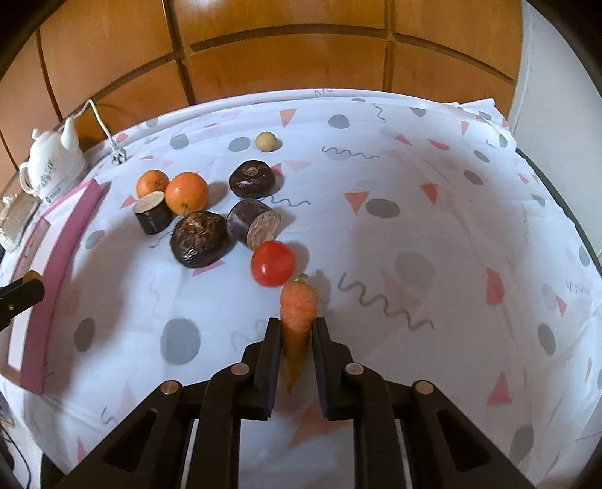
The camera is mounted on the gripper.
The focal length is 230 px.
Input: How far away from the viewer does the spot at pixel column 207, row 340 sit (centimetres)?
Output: About 12.9 cm.
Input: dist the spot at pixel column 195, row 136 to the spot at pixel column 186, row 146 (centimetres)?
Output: About 2.1 cm.
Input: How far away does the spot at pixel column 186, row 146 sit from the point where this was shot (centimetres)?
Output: About 28.4 cm.
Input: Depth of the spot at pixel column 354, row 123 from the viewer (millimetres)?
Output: About 278 mm.
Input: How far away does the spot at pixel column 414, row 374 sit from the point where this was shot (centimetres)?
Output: About 10.8 cm.
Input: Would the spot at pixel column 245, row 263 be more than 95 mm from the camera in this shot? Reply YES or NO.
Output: YES.
